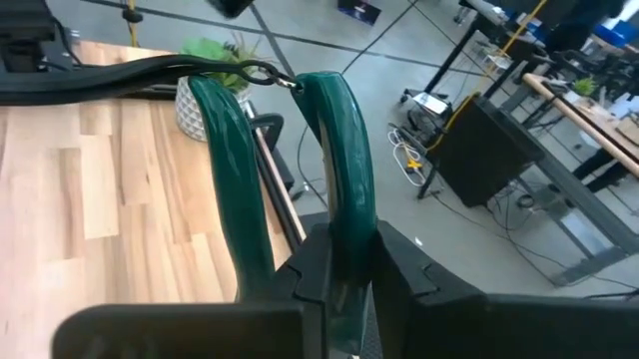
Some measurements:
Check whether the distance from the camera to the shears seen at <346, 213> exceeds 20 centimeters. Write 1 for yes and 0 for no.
0
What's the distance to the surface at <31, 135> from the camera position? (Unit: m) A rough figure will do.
0.51 meters
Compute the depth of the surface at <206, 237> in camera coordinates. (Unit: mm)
519 millimeters
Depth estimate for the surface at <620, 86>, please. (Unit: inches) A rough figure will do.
90 inches
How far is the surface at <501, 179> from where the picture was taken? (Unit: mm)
2165 millimeters
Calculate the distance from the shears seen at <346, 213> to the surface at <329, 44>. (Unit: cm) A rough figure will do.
356 centimeters
